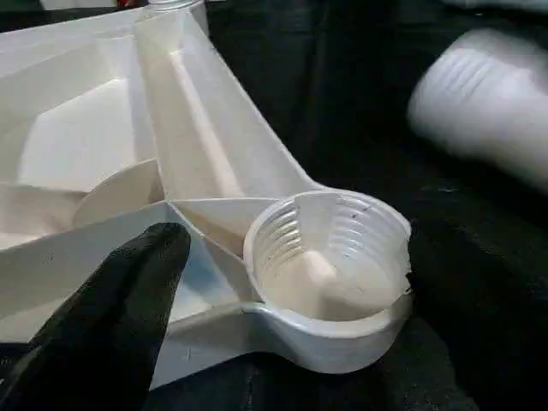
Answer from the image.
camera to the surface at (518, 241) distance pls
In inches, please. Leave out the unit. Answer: 7.0
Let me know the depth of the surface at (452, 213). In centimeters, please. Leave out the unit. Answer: 19.5
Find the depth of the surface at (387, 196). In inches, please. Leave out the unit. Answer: 8.3
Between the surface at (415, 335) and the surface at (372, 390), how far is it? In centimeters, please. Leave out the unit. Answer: 3.1
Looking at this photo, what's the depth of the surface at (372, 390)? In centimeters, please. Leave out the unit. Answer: 13.2
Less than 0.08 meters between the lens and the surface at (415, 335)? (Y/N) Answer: N
